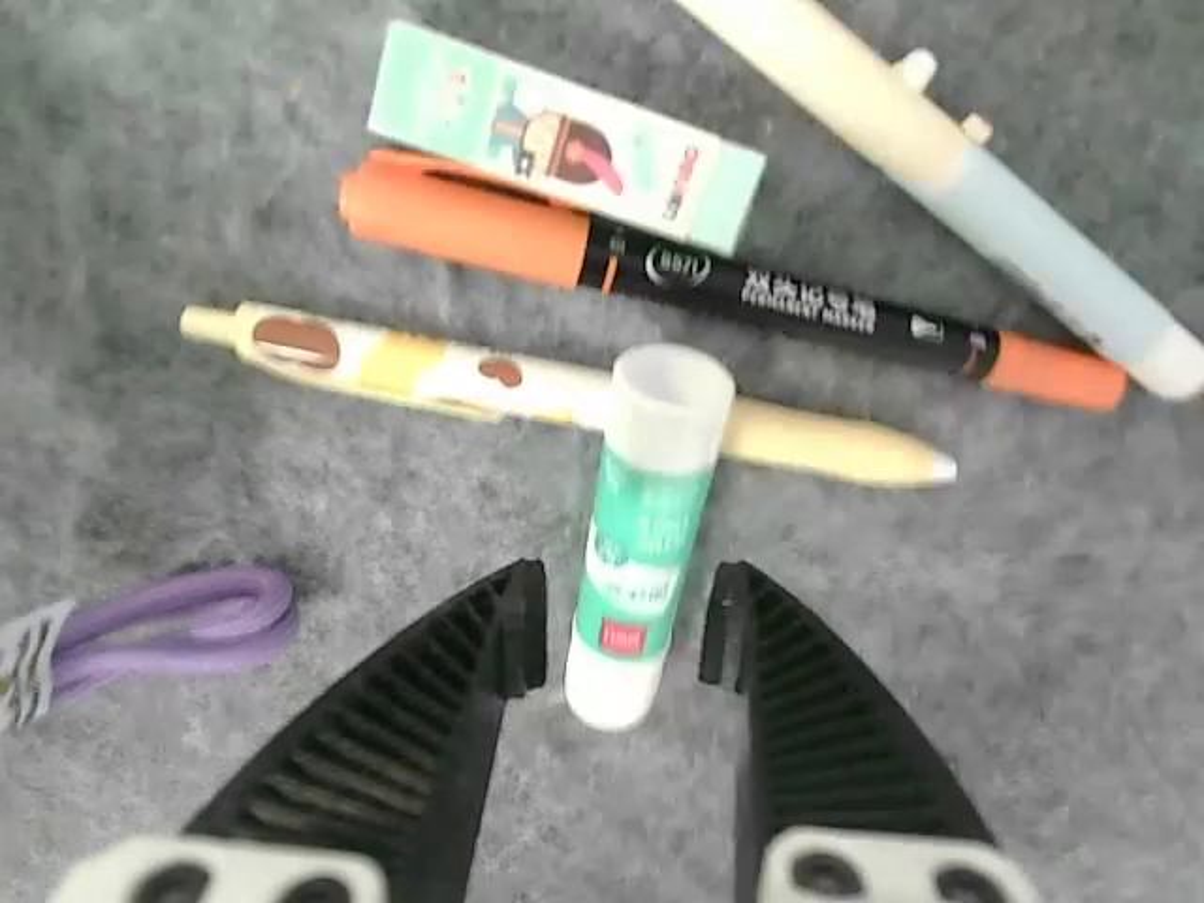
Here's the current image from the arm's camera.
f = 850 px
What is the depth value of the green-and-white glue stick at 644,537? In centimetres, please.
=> 14.8 cm.
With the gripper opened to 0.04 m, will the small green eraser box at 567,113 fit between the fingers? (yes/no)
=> Yes.
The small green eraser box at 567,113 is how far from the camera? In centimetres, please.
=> 13.2 cm.
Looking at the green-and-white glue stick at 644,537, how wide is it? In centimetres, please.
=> 1.9 cm.
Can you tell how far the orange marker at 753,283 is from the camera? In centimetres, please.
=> 15.0 cm.
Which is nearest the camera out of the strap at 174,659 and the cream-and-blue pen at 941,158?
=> The cream-and-blue pen.
